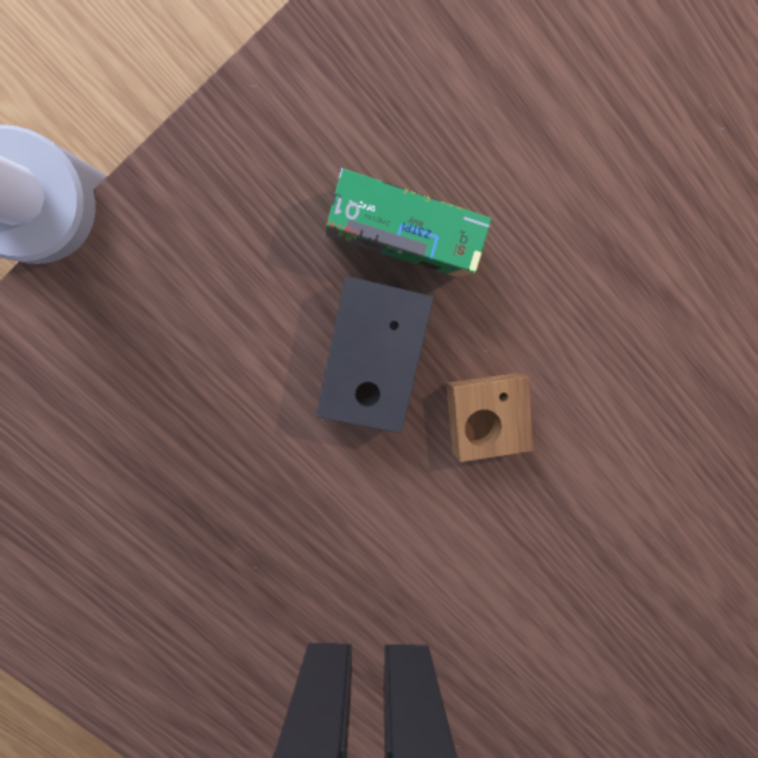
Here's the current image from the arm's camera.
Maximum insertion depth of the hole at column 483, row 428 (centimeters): 2.0
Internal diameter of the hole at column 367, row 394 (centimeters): 1.9
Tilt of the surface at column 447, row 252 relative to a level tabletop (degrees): 0
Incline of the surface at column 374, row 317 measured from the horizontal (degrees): 0
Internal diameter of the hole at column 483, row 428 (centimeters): 3.1
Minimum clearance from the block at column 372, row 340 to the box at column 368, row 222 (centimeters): 2.4
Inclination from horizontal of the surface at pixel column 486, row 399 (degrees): 0
